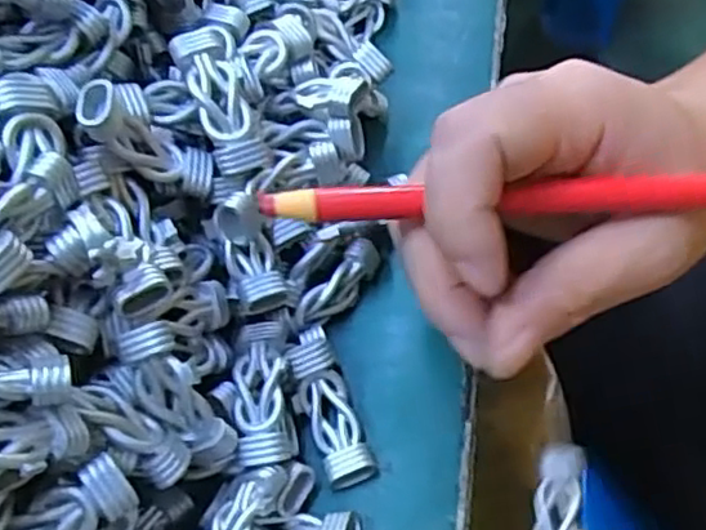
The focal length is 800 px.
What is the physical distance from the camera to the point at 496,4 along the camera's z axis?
335 mm

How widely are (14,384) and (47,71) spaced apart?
9.6 cm

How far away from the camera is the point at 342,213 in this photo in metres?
0.203

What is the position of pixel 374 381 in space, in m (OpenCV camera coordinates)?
(0.007, 0.038, 0.264)

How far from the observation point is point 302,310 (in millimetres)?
264

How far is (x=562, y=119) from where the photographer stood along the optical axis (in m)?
0.191

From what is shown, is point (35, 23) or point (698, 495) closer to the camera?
point (35, 23)

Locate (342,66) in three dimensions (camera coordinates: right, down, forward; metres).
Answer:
(-0.004, -0.071, 0.289)

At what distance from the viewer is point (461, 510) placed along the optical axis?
0.781 feet

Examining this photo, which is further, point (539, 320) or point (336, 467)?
point (336, 467)

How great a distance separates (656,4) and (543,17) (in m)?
0.175

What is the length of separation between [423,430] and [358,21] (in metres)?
0.177

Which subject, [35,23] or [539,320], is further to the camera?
[35,23]

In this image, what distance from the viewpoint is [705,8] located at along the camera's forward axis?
1.127m

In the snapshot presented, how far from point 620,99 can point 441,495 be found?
0.127 m

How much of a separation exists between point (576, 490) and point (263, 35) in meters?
0.187

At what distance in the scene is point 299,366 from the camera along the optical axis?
25.0 centimetres

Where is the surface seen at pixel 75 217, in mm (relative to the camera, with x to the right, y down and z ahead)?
(-68, -12, 205)

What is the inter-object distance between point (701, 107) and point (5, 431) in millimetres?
205

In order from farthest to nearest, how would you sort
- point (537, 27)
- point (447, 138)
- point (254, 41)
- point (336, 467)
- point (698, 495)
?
point (537, 27), point (698, 495), point (254, 41), point (336, 467), point (447, 138)

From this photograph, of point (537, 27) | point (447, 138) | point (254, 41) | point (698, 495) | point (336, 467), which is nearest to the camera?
point (447, 138)

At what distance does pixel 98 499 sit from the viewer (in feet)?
0.647

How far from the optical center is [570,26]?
1238 mm
